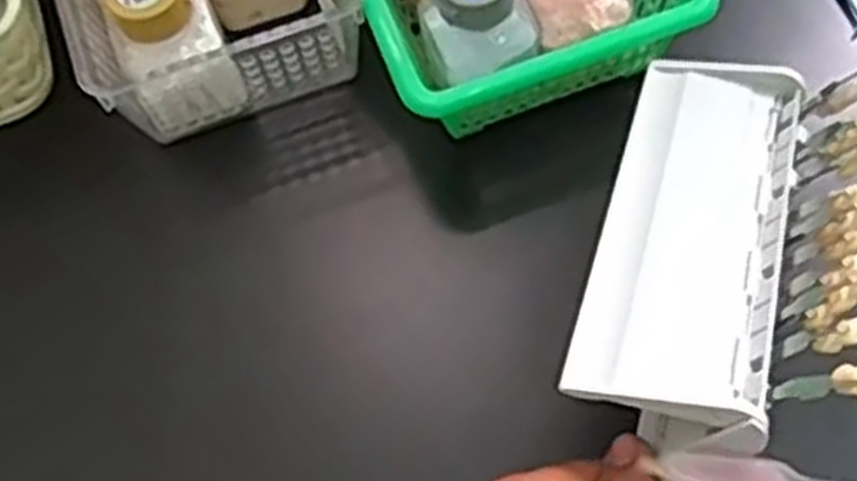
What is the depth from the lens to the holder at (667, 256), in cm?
37.6
